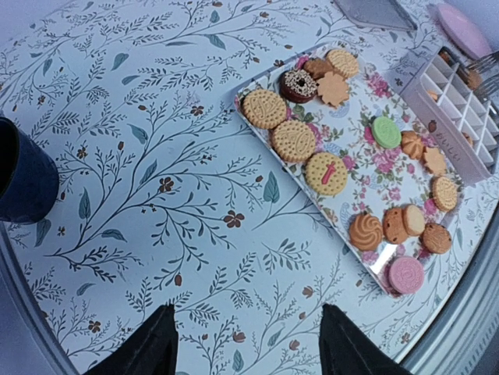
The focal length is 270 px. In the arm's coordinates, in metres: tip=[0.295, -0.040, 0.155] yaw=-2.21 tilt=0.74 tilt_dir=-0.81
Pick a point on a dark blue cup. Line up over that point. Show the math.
Dark blue cup: pixel (28, 171)
Spot straight below the gripper: (225, 283)
Gap right in the picture ~ -0.179 m
Gap up in the picture ~ 0.084 m
Picture right, in the arm's axes = (cos(yaw), sin(yaw)) = (cos(-2.21), sin(-2.21)) = (-0.597, -0.803)
Picture up, in the arm's axes = (-sin(yaw), cos(yaw)) = (0.803, -0.597)
Move = gap right * picture right + gap up * picture up = -0.179 * (-0.597, -0.803) + 0.084 * (0.803, -0.597) = (0.174, 0.094) m
Target = tip + move = (0.295, -0.040) + (0.174, 0.094) = (0.469, 0.054) m
Distance to move = sqrt(0.174**2 + 0.094**2) = 0.198 m
Lined up to begin with (within 0.02 m)? 0.198 >= 0.02, so no
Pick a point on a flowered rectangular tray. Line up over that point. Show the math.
Flowered rectangular tray: pixel (385, 180)
Spot straight below the gripper: (225, 283)
Gap right in the picture ~ 0.189 m
Gap up in the picture ~ 0.108 m
Picture right, in the arm's axes = (cos(yaw), sin(yaw)) = (cos(-2.21), sin(-2.21)) = (-0.597, -0.803)
Picture up, in the arm's axes = (-sin(yaw), cos(yaw)) = (0.803, -0.597)
Move = gap right * picture right + gap up * picture up = 0.189 * (-0.597, -0.803) + 0.108 * (0.803, -0.597) = (-0.026, -0.216) m
Target = tip + move = (0.295, -0.040) + (-0.026, -0.216) = (0.269, -0.256) m
Distance to move = sqrt((-0.026)**2 + (-0.216)**2) = 0.218 m
Lined up to begin with (within 0.02 m)? 0.218 >= 0.02, so no
